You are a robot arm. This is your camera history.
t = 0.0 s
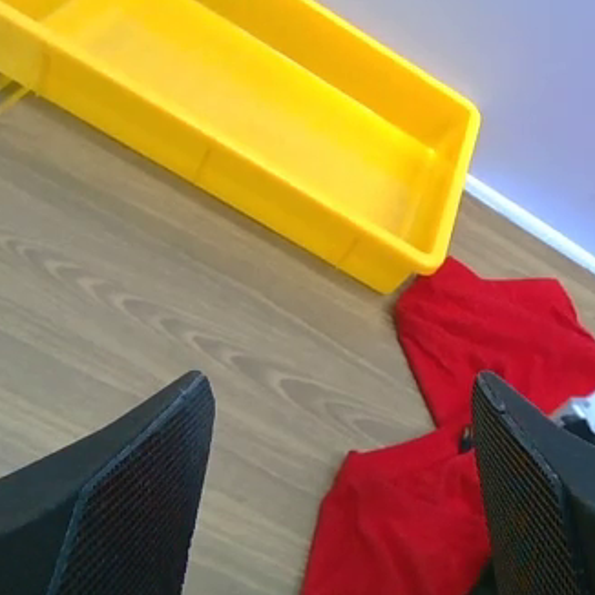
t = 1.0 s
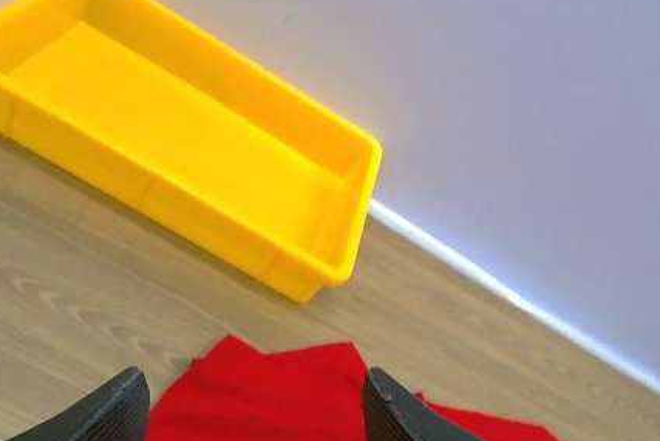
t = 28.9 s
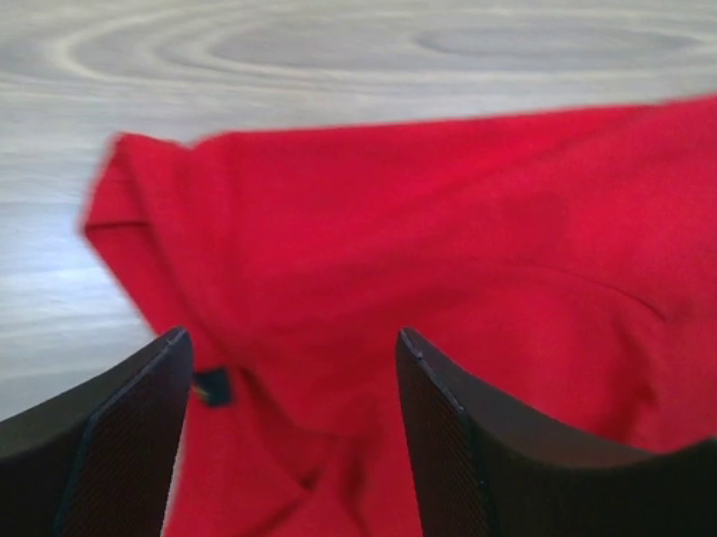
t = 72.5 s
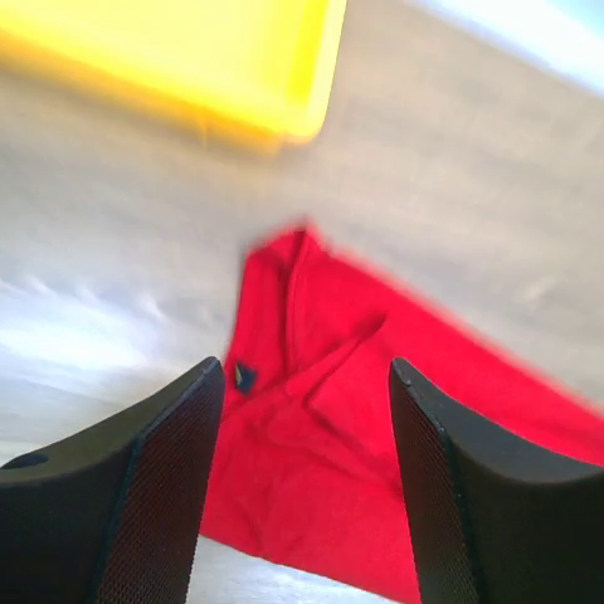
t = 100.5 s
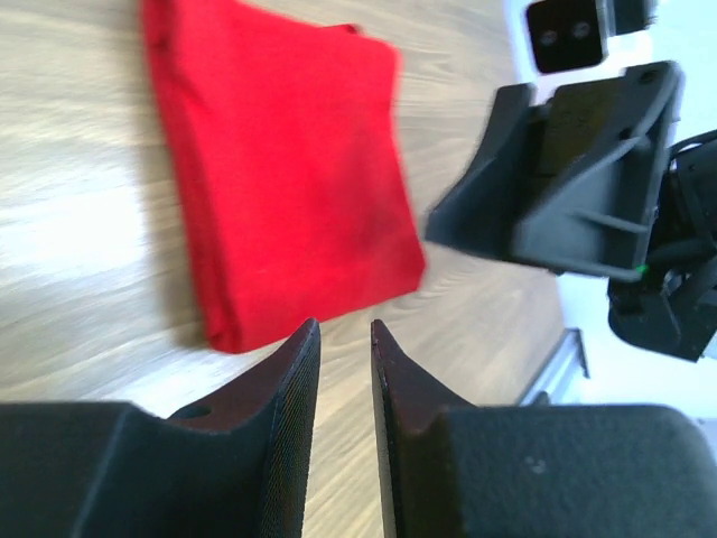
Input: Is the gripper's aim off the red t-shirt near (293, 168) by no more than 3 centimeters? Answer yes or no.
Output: no
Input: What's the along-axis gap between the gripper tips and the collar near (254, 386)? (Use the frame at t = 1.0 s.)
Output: 17.8 centimeters
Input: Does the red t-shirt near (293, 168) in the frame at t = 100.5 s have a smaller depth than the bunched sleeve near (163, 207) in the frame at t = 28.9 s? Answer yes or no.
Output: no
